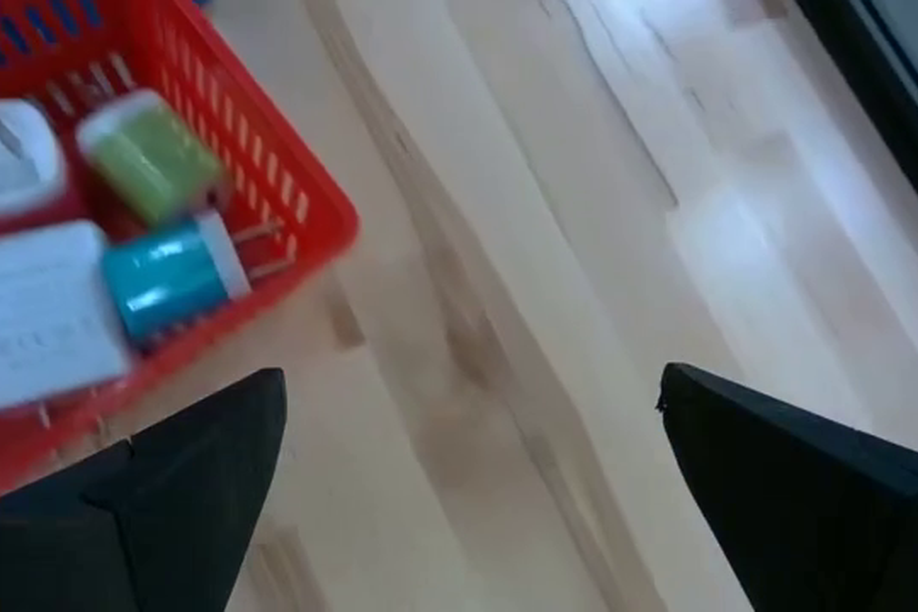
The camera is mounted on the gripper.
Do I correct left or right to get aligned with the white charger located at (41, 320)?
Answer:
left
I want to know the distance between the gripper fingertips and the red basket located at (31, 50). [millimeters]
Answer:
164
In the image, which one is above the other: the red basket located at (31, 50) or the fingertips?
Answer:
the red basket located at (31, 50)
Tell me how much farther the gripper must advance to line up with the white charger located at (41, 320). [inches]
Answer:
1.6
